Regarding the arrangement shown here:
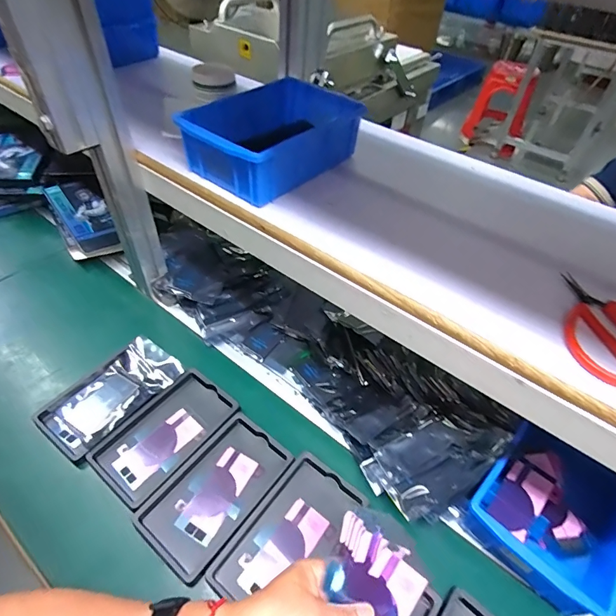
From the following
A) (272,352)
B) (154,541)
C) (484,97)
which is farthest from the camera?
(484,97)

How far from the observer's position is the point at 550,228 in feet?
1.61

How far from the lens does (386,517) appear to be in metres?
0.36

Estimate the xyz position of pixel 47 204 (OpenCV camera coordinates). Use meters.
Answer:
(-0.495, -0.196, 0.767)

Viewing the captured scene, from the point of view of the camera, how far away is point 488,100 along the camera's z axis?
246.7cm

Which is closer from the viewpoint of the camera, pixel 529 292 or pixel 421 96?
pixel 529 292

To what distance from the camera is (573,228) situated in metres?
0.48

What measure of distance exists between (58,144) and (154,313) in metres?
0.28

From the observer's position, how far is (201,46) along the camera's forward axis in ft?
4.03

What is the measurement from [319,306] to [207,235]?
246 millimetres

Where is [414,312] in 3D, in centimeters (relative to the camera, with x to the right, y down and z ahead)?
(9.4, 0.4, 35.5)

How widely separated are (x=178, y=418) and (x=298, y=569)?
241 millimetres

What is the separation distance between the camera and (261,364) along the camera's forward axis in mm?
571

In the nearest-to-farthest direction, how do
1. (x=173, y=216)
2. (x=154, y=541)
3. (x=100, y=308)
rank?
(x=154, y=541) → (x=100, y=308) → (x=173, y=216)

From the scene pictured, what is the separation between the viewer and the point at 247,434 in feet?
1.62

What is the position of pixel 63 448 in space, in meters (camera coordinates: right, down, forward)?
(-0.286, 0.164, 0.473)

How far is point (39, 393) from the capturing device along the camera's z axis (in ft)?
1.68

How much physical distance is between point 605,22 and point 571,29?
0.548 feet

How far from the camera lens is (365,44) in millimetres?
1202

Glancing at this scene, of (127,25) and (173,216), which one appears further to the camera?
(173,216)

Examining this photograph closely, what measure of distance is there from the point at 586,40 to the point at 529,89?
1.024ft

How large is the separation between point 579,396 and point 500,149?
8.470 feet
